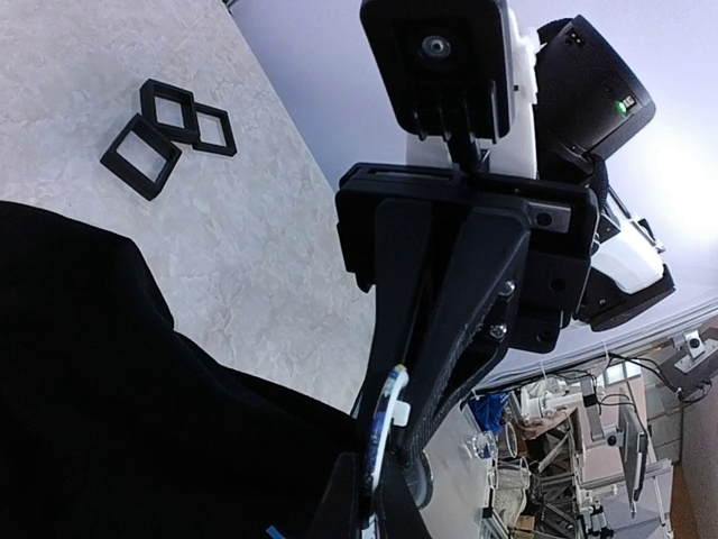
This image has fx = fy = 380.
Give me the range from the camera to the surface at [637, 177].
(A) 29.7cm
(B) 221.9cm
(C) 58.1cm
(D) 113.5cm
(C) 58.1cm
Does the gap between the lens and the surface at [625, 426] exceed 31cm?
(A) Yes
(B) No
(A) Yes
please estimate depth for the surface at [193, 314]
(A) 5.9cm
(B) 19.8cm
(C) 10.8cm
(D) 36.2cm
(D) 36.2cm
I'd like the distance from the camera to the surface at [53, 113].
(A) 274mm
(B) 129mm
(A) 274mm
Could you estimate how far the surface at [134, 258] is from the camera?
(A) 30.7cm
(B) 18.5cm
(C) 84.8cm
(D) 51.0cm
(A) 30.7cm
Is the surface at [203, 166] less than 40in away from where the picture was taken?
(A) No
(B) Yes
(B) Yes
